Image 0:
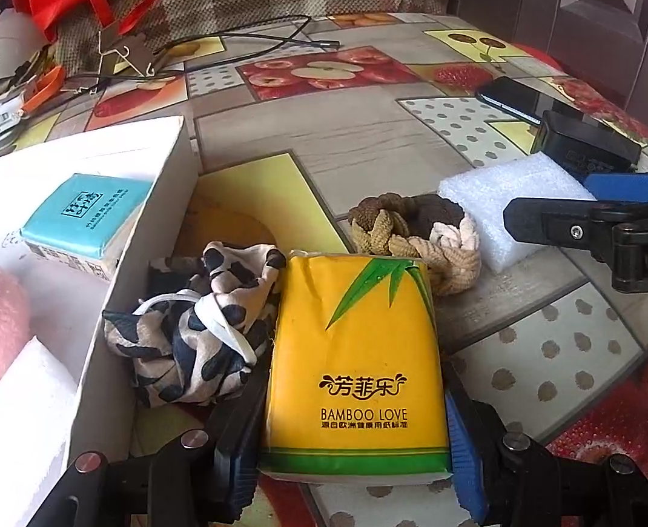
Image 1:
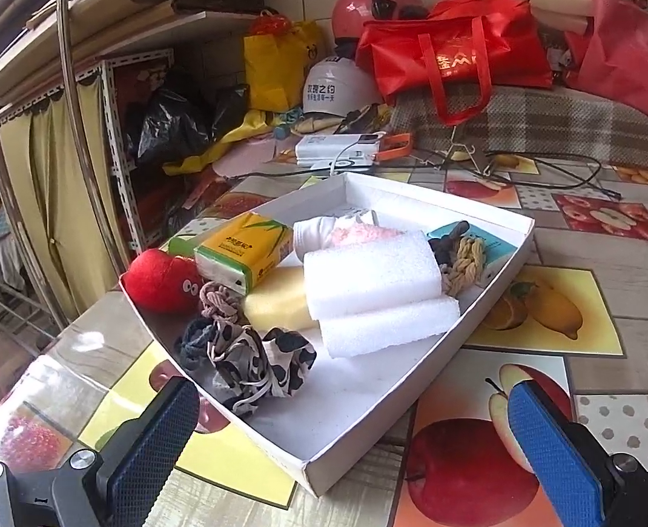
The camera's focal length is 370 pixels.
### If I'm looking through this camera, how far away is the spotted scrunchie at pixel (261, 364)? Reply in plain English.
The camera sees the spotted scrunchie at pixel (261, 364) at a depth of 8.1 inches.

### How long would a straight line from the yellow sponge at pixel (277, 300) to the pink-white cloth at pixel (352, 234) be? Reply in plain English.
The distance of the yellow sponge at pixel (277, 300) from the pink-white cloth at pixel (352, 234) is about 3.2 inches.

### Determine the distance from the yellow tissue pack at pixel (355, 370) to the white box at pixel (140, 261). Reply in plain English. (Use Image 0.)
The distance from the yellow tissue pack at pixel (355, 370) to the white box at pixel (140, 261) is 3.4 inches.

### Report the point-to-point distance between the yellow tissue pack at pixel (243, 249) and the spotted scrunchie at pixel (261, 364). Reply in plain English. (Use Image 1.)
A string stretched from the yellow tissue pack at pixel (243, 249) to the spotted scrunchie at pixel (261, 364) would measure 4.2 inches.

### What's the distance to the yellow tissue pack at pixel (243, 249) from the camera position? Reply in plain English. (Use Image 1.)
The yellow tissue pack at pixel (243, 249) appears at a camera distance of 11.1 inches.

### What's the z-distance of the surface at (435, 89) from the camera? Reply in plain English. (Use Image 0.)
From the lens, the surface at (435, 89) is about 12.0 inches away.

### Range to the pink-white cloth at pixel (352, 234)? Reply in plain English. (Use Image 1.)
Along the camera's viewing axis, the pink-white cloth at pixel (352, 234) is 11.7 inches out.

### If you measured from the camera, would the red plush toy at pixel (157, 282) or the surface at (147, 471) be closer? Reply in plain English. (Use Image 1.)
Depth-wise, of the red plush toy at pixel (157, 282) and the surface at (147, 471), the nearer is the surface at (147, 471).

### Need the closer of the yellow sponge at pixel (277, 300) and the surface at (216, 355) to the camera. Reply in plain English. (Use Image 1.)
Of the yellow sponge at pixel (277, 300) and the surface at (216, 355), nearest the camera position is the surface at (216, 355).

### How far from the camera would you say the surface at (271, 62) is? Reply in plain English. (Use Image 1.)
The camera sees the surface at (271, 62) at a depth of 33.0 inches.

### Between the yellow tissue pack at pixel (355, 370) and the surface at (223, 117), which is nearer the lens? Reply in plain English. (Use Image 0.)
Looking at the surface at (223, 117) and the yellow tissue pack at pixel (355, 370), the camera sits closer to the yellow tissue pack at pixel (355, 370).

